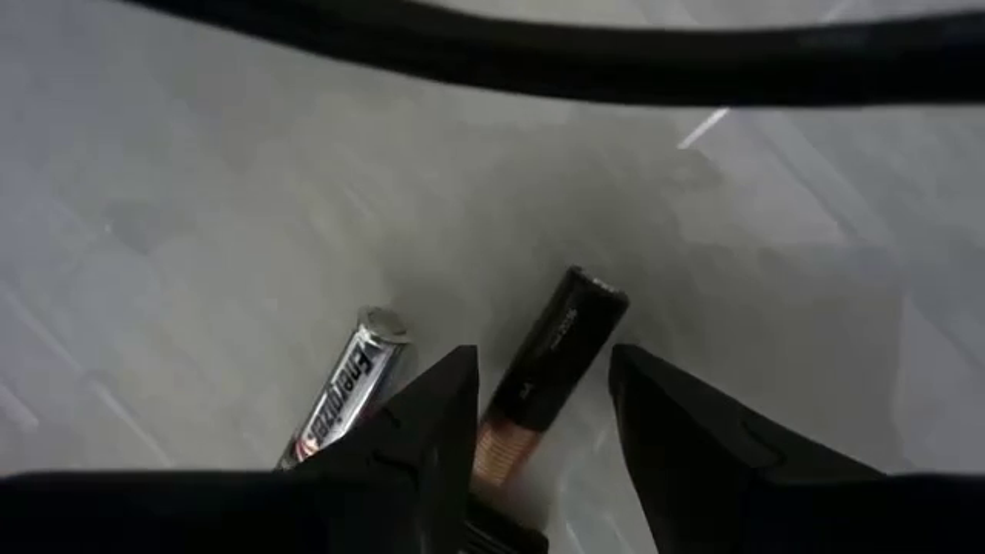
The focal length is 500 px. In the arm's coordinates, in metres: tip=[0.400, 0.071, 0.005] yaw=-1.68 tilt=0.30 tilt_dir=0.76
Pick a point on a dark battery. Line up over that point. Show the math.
Dark battery: pixel (557, 347)
Spot straight below the gripper: (541, 368)
Offset right in the picture ≈ 0.005 m
Offset up in the picture ≈ 0.010 m
Picture right, in the arm's axes = (cos(yaw), sin(yaw)) = (cos(-1.68), sin(-1.68)) = (-0.109, -0.994)
Picture up, in the arm's axes = (-sin(yaw), cos(yaw)) = (0.994, -0.109)
Move = offset right × picture right + offset up × picture up = 0.005 × (-0.109, -0.994) + 0.010 × (0.994, -0.109) = (0.009, -0.006) m
Target = tip + move = (0.400, 0.071) + (0.009, -0.006) = (0.409, 0.065) m
Distance to move = √(0.009² + (-0.006)²) = 0.011 m
Already lined up (within 0.02 m)? 0.011 < 0.02, so yes
